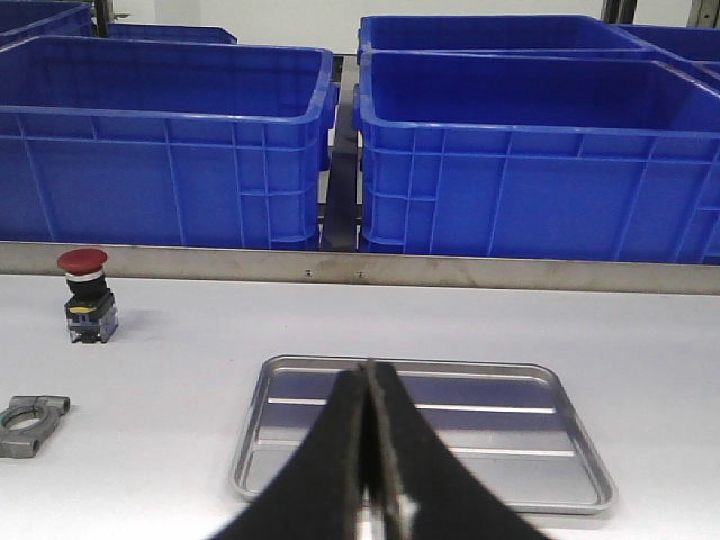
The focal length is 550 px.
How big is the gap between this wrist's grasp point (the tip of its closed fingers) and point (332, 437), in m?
0.032

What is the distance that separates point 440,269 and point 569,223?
135mm

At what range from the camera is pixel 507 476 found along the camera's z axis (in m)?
0.345

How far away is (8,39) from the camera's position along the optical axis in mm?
737

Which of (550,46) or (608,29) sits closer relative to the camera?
(608,29)

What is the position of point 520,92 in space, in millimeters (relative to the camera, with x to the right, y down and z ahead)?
(209, -222, 744)

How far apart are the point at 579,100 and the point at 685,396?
45.3cm

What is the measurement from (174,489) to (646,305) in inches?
18.30

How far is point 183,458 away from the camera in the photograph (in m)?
0.354

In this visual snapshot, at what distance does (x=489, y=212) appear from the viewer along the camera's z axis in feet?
1.795

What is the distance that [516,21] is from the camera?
3.143 ft

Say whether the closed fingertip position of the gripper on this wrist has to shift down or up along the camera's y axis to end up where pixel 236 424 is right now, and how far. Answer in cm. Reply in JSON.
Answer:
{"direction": "down", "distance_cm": 8.4}

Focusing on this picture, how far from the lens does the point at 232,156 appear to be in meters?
0.522

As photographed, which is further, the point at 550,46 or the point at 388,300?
the point at 550,46

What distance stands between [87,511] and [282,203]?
316 mm

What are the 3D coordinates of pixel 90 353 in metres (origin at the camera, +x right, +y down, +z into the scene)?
(-0.224, 0.078, 0.455)

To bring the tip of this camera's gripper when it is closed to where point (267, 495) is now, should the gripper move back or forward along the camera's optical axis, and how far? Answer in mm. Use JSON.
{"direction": "back", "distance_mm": 45}

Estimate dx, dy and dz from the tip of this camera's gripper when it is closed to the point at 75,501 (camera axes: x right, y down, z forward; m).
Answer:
(-0.167, 0.109, 0.204)

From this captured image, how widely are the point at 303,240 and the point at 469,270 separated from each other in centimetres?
17.6

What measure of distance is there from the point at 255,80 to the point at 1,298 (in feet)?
1.324

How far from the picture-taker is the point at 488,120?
2.501 feet

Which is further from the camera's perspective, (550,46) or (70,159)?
(550,46)

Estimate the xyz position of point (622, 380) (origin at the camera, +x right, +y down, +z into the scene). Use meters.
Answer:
(0.206, 0.098, 0.442)

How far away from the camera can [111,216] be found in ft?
1.853

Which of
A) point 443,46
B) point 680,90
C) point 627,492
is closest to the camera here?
point 627,492

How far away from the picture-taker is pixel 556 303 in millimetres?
557

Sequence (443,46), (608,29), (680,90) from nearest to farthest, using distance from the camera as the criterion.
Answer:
1. (680,90)
2. (608,29)
3. (443,46)
